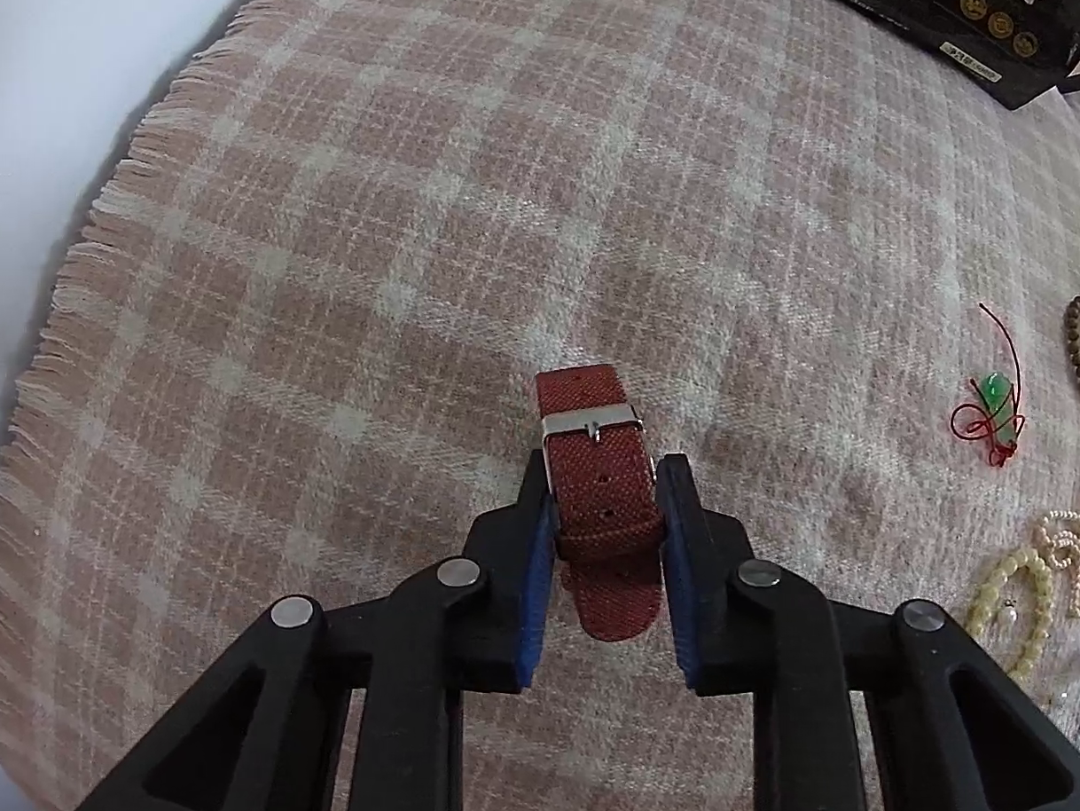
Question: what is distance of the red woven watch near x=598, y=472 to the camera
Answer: 10.3 cm.

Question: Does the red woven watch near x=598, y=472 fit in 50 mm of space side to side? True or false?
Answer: True.

